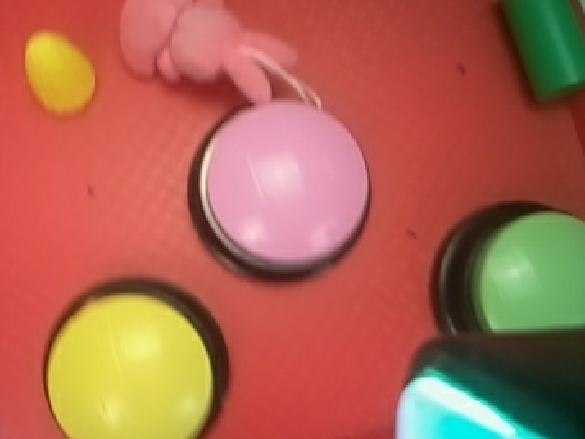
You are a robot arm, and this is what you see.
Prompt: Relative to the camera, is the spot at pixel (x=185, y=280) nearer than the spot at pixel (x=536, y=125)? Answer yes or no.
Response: yes

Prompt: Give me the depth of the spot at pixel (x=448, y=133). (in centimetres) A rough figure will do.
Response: about 29cm

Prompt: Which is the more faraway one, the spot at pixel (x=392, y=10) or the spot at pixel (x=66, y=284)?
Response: the spot at pixel (x=392, y=10)

